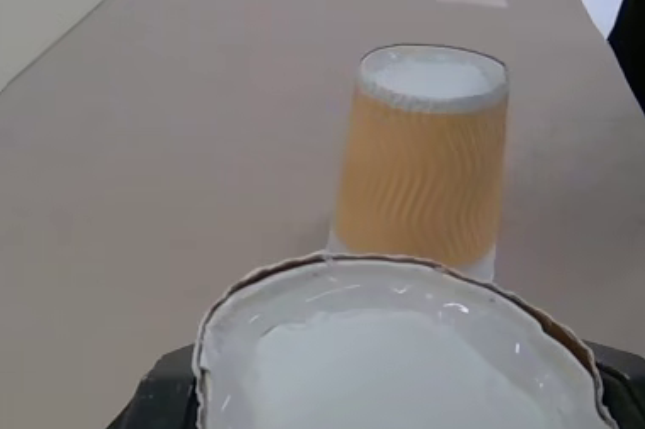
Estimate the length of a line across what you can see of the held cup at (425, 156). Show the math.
Actual span ≈ 5.1 cm
Opposite edges: (344, 145), (501, 168)
Span in the image = √((501 − 344)² + (168 − 145)²) = 159 px
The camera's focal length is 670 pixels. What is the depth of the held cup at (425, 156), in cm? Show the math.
Distance = focal length × actual span ÷ span in the image = 670 × 5.1 ÷ 159 = 21.5 cm
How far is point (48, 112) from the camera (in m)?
0.354
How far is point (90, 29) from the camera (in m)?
0.450
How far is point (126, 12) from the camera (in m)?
0.479
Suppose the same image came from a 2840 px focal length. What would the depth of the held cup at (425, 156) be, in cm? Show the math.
Distance = focal length × actual span ÷ span in the image = 2840 × 5.1 ÷ 159 = 91.1 cm
